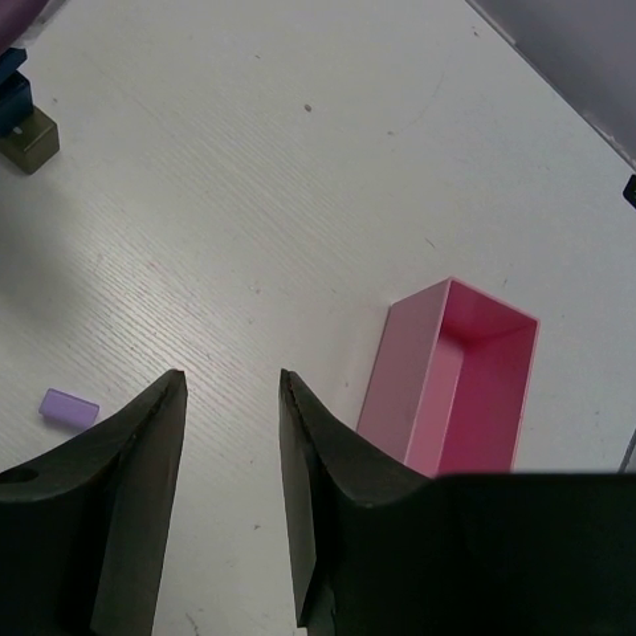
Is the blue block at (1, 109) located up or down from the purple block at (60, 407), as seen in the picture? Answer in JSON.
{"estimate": "up"}
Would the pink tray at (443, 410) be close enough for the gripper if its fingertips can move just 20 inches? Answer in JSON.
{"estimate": true}
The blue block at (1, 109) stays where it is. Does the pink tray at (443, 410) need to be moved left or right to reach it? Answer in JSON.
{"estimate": "left"}
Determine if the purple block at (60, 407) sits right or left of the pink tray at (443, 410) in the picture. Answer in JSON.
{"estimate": "left"}
